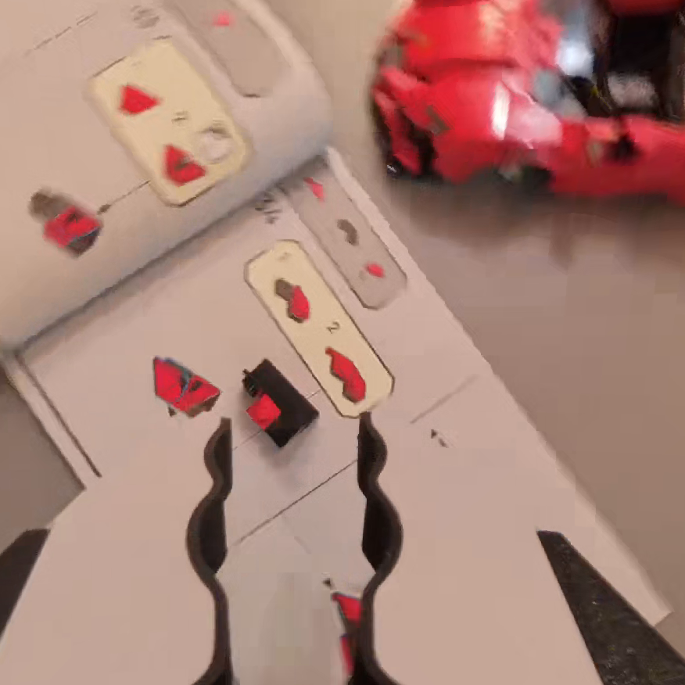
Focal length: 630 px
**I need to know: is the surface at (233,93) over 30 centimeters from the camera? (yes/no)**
No.

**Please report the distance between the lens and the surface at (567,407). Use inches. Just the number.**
8.0

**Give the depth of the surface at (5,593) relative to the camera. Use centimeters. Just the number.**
7.5

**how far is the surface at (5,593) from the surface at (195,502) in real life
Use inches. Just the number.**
1.2

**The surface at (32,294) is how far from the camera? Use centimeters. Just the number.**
18.2

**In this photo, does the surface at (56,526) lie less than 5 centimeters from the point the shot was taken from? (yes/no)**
No.

